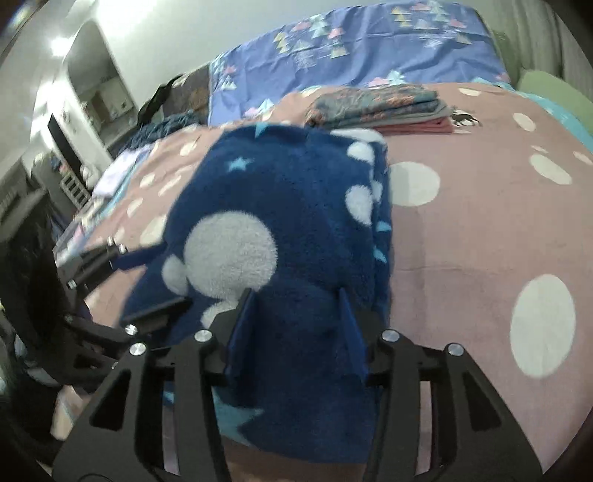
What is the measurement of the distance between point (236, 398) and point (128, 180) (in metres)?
0.949

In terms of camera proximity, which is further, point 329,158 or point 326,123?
point 326,123

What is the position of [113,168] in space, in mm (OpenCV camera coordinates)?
(-905, -333, 821)

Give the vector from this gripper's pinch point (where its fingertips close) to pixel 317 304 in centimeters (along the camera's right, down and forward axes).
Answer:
(0.9, -0.3, -2.1)

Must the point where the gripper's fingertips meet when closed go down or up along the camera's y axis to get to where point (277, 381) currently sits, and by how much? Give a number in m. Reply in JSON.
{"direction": "down", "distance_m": 0.032}

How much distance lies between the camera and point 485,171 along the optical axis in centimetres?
17.2

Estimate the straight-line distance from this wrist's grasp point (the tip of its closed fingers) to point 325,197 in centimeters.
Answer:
6.3

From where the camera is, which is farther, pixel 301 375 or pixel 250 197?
pixel 250 197

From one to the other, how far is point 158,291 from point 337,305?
12.9 cm

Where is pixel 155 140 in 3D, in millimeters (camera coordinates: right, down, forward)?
(-781, -527, 1002)

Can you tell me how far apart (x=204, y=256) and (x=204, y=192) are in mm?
55

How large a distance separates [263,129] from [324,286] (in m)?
0.185

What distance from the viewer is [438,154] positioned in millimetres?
220

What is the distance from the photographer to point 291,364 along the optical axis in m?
0.096

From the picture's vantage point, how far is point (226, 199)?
5.97 inches

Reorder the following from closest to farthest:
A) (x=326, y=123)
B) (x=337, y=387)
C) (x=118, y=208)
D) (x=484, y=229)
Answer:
(x=337, y=387) → (x=484, y=229) → (x=326, y=123) → (x=118, y=208)

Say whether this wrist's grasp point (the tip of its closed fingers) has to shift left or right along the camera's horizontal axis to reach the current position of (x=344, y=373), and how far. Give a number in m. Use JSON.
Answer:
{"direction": "right", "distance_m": 0.021}

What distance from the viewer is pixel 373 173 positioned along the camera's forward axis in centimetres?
16.4

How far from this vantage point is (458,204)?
0.161 m

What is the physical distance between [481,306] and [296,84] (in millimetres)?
1068

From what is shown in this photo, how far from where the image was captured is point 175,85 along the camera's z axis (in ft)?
3.542

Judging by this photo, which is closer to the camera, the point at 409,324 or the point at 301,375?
the point at 301,375

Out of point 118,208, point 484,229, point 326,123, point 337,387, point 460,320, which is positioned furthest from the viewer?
point 118,208

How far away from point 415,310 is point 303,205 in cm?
9.7

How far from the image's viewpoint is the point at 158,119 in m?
1.222

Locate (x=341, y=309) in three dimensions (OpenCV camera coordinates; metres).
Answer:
(0.022, 0.036, 0.106)

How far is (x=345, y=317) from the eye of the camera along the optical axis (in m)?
0.099
